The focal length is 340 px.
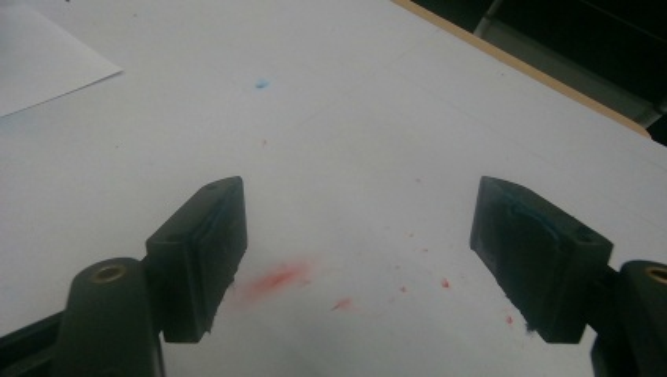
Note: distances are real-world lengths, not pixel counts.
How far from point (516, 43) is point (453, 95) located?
145.3 cm

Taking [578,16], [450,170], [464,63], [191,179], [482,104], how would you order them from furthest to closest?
[578,16] → [464,63] → [482,104] → [450,170] → [191,179]

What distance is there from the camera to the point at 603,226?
0.246 m

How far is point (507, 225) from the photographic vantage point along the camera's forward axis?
8.8 centimetres

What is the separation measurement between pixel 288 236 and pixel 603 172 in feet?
0.948

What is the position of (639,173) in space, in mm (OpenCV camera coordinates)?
(283, -15, 312)

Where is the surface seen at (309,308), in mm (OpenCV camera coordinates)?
(-10, 53, 151)

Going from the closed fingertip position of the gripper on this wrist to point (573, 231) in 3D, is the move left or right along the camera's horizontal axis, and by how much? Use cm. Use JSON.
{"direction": "right", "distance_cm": 4.2}

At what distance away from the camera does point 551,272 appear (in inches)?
2.93

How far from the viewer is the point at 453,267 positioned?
0.612 ft

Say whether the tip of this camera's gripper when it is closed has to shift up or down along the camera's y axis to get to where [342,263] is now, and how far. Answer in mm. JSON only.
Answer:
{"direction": "down", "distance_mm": 29}

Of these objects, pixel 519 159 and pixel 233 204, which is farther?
pixel 519 159

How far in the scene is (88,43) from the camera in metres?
0.227

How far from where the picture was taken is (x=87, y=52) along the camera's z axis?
220 mm

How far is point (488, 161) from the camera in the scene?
259 mm

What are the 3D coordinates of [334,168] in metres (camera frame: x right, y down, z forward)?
(0.001, -0.013, 0.211)

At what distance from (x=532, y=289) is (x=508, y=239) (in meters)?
0.013

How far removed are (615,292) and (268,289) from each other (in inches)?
4.81

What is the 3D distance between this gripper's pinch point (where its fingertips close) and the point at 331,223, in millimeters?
73

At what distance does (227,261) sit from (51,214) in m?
0.114

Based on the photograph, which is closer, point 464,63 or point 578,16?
point 464,63

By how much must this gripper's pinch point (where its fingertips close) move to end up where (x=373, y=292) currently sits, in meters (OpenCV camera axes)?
(0.011, 0.042, 0.052)

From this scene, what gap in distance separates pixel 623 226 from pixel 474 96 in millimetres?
157

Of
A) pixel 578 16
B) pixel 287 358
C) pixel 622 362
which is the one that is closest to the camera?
pixel 622 362

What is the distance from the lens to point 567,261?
0.232 ft

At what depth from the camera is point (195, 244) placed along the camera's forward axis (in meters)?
0.070

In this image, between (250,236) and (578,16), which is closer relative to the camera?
(250,236)
